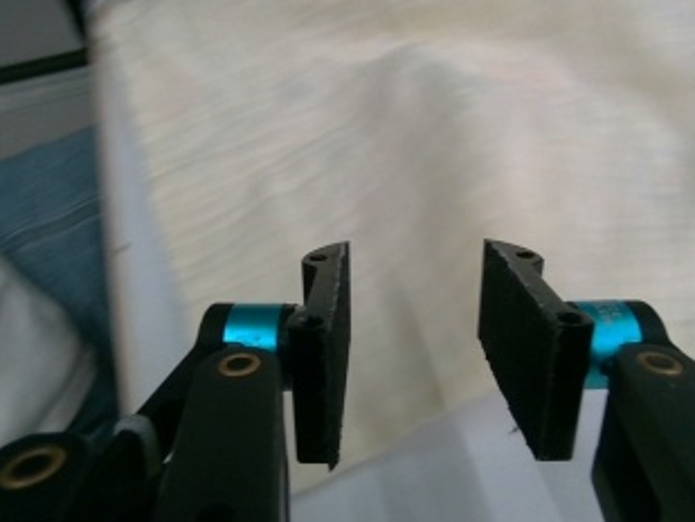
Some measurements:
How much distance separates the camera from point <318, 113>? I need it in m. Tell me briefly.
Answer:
It's 0.231 m away.
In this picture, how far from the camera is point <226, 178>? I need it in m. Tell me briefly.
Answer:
That's 0.216 m.
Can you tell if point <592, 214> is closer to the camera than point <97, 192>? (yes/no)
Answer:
yes
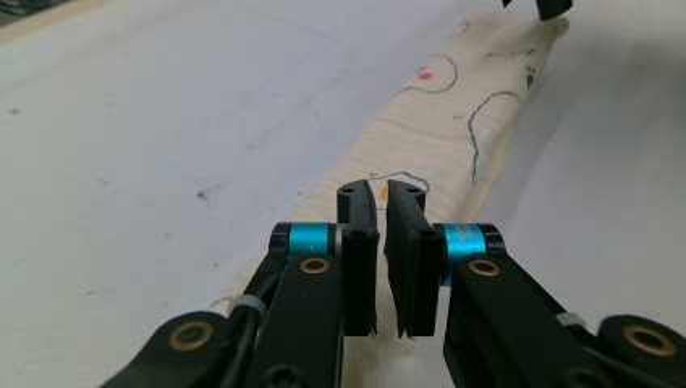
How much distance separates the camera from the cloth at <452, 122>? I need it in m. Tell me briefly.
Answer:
It's 0.186 m away.
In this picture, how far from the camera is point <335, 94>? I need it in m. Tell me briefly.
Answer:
That's 0.241 m.
